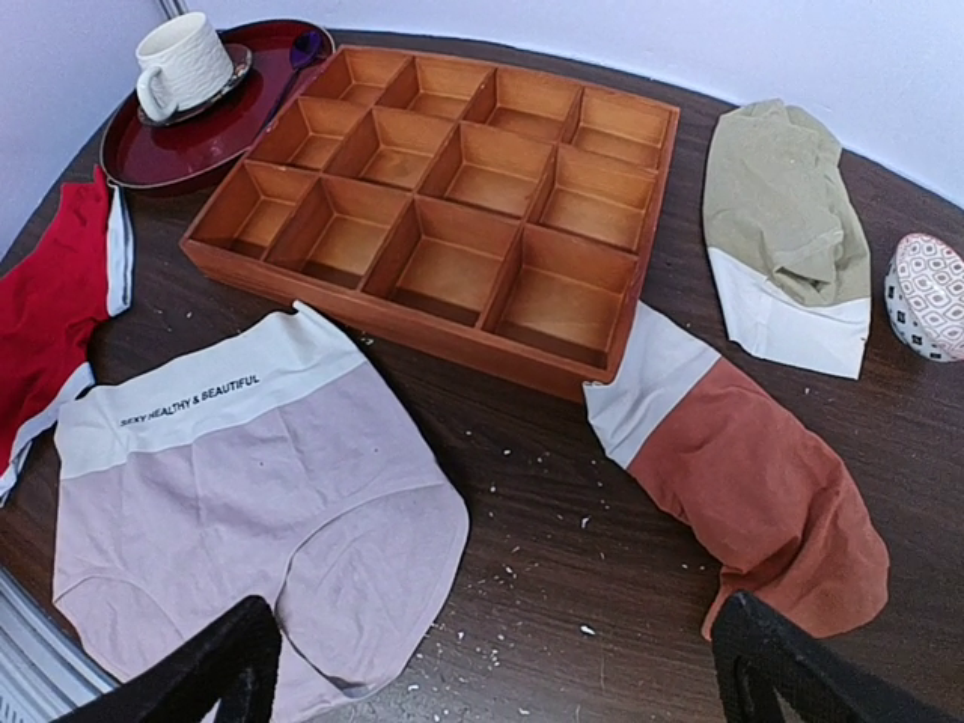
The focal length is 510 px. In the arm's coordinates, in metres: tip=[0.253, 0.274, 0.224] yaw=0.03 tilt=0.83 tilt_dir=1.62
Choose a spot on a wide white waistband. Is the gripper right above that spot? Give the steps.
Wide white waistband: at (216, 387)
Where the gripper would land: (506, 595)
Gap right in the image ≈ -0.212 m
Gap up in the image ≈ 0.138 m
Image right, in the arm's axes = (cos(yaw), sin(yaw)) = (cos(0.03), sin(0.03)) = (1.000, 0.030)
Image up, in the arm's axes = (-sin(yaw), cos(yaw)) = (-0.030, 1.000)
Move = gap right × image right + gap up × image up = -0.212 × (1.000, 0.030) + 0.138 × (-0.030, 1.000) = (-0.216, 0.132) m
Goal = tip + move = (0.253, 0.274) + (-0.216, 0.132) = (0.037, 0.406) m
Length of the move = √((-0.216)² + 0.132²) = 0.253 m
Lined up (within 0.02 m)? 0.253 ≥ 0.02, so no
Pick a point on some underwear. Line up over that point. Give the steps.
Underwear: at (262, 467)
Where the gripper would land: (506, 595)
Gap right in the image ≈ -0.163 m
Gap up in the image ≈ 0.080 m
Image right, in the arm's axes = (cos(yaw), sin(yaw)) = (cos(0.03), sin(0.03)) = (1.000, 0.030)
Image up, in the arm's axes = (-sin(yaw), cos(yaw)) = (-0.030, 1.000)
Move = gap right × image right + gap up × image up = -0.163 × (1.000, 0.030) + 0.080 × (-0.030, 1.000) = (-0.165, 0.075) m
Goal = tip + move = (0.253, 0.274) + (-0.165, 0.075) = (0.088, 0.349) m
Length of the move = √((-0.165)² + 0.075²) = 0.181 m
Lined up before moving (within 0.02 m)? 0.181 ≥ 0.02, so no
